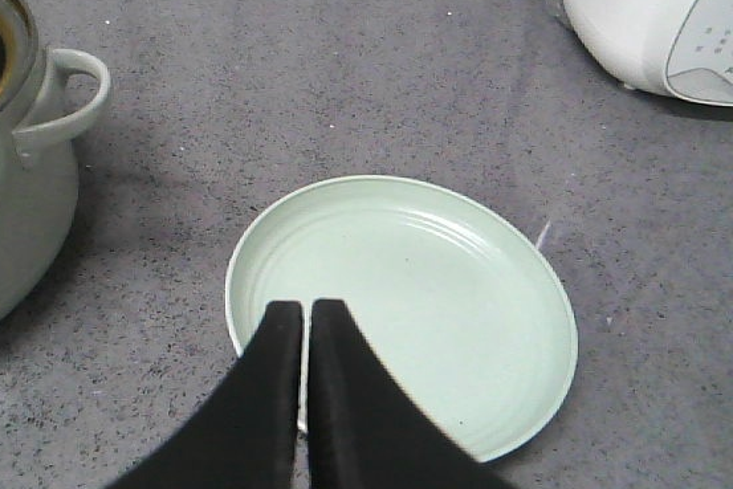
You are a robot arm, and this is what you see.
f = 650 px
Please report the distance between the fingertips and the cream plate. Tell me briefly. Distance from the fingertips to the cream plate: 29.4 cm.
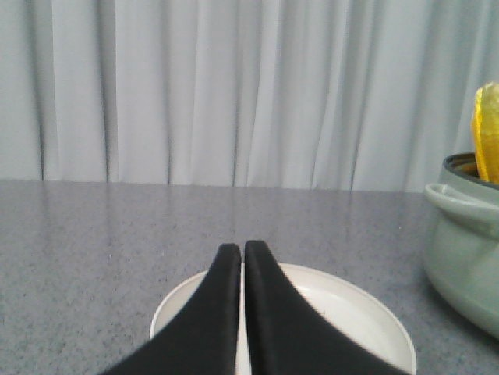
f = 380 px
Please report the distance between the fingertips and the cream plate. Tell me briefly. Distance from the fingertips to the cream plate: 26.2 cm.
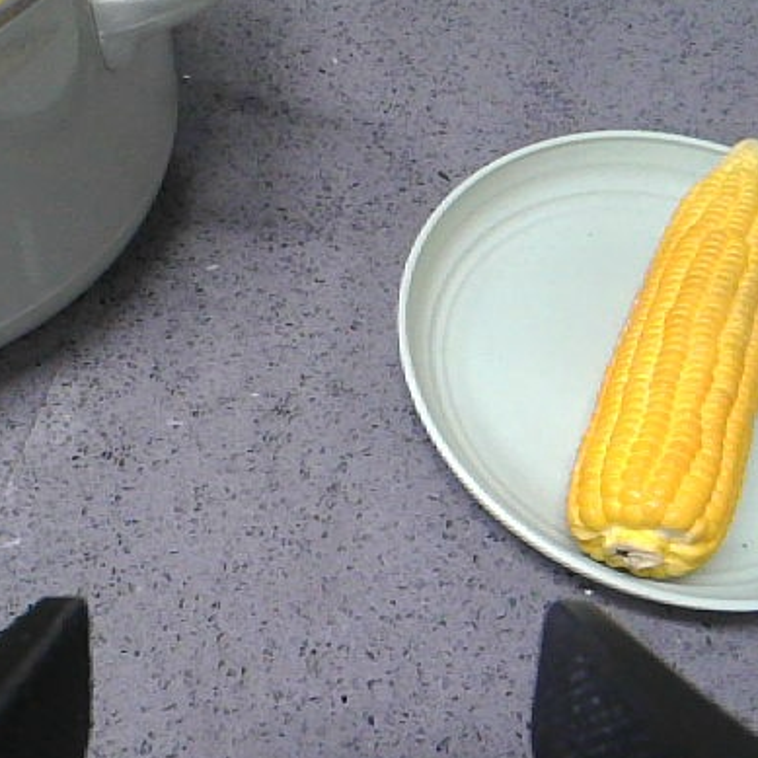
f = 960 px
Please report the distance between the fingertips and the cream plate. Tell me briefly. Distance from the fingertips to the cream plate: 27.8 cm.
